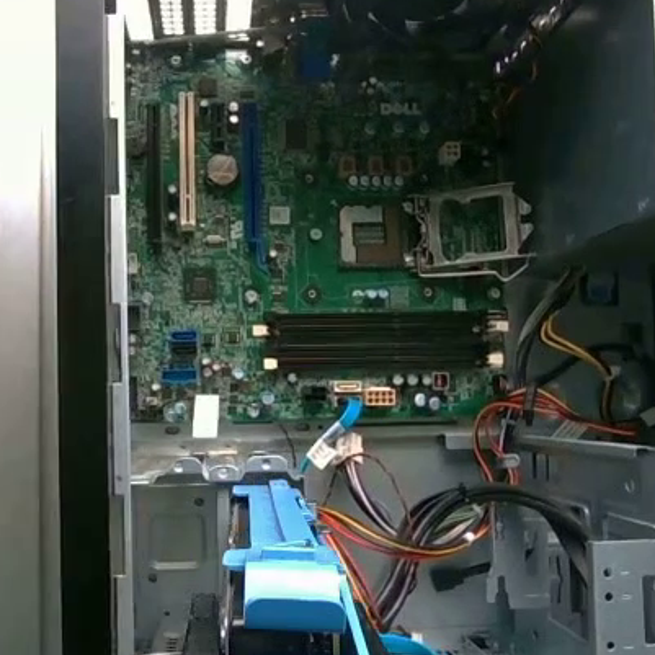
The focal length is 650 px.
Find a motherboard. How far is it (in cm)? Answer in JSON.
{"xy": [324, 219], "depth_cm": 41.5}
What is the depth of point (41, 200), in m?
0.43
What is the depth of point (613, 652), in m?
0.27
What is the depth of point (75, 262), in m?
0.25
